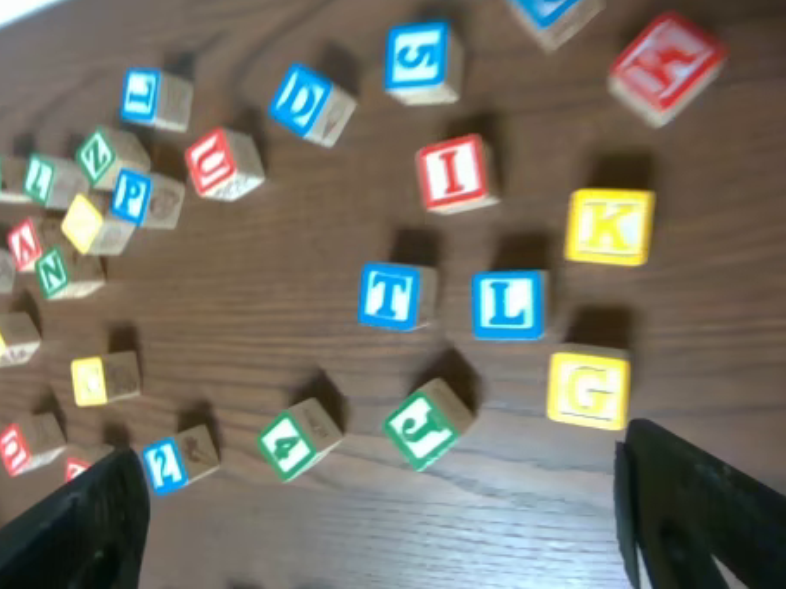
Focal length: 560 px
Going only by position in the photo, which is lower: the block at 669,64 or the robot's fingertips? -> the robot's fingertips
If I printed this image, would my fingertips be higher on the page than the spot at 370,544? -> yes
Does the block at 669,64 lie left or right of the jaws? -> right
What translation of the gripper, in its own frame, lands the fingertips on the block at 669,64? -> right 120 millimetres; up 56 millimetres; forward 166 millimetres
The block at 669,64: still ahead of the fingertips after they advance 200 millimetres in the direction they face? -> no
